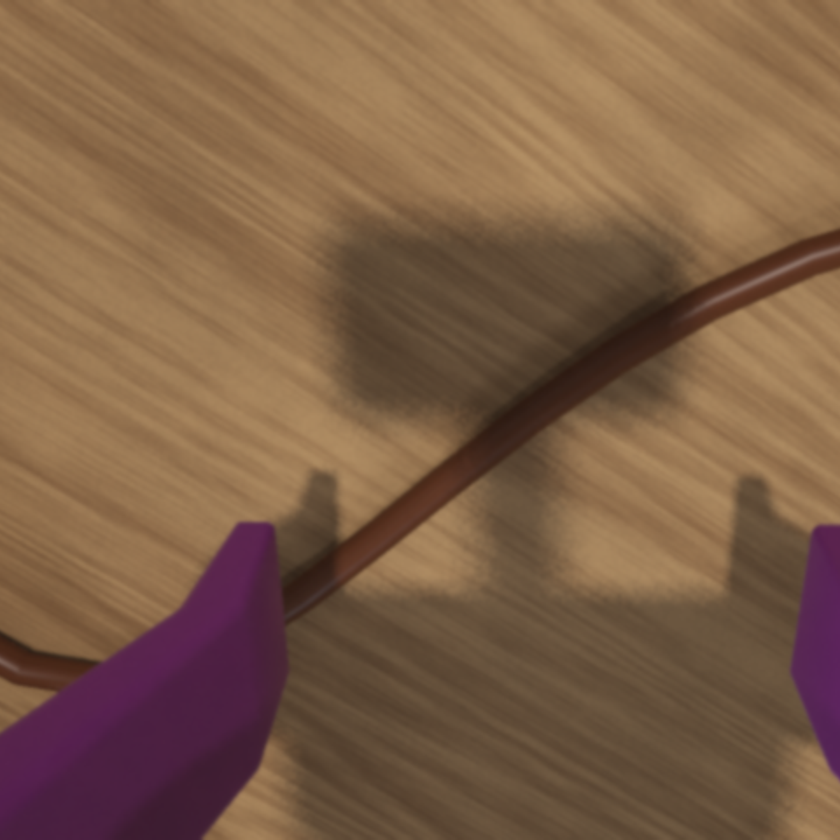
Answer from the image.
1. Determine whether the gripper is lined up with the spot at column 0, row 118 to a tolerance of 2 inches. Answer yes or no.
no
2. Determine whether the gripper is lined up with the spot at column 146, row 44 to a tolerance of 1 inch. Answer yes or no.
no
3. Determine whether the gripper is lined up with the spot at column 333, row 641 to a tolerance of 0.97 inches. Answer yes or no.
no
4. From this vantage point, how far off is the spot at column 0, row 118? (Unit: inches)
6.0
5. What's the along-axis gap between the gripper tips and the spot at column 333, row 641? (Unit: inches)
1.6
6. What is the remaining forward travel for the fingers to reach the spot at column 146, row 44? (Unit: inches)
2.1
